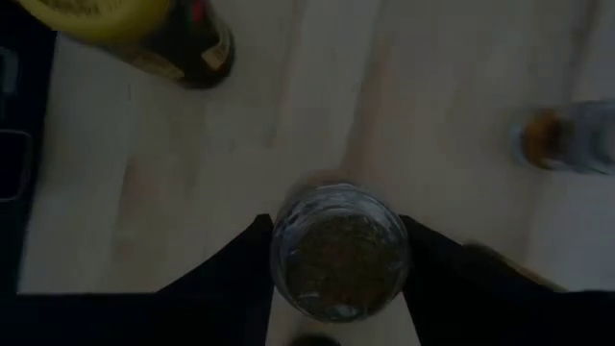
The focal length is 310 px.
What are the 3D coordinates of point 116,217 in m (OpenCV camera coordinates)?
(-0.130, 0.029, 0.209)

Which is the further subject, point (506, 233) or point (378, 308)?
point (506, 233)

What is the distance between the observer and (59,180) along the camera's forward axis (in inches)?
8.11

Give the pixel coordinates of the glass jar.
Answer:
(338, 252)

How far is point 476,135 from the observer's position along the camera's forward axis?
0.209m

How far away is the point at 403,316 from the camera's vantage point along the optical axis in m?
0.219

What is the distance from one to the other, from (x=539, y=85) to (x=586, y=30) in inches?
1.78

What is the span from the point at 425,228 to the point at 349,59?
0.466 feet

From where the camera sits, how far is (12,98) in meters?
0.186

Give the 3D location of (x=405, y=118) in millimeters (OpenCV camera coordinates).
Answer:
(63, -37, 207)

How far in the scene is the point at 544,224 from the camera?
8.47 inches

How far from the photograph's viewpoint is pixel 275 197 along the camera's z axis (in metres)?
0.210

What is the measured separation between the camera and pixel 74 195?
0.207m

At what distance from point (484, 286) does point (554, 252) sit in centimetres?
21.1

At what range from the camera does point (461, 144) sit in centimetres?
20.9

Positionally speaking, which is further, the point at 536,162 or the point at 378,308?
the point at 536,162

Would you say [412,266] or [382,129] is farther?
[382,129]
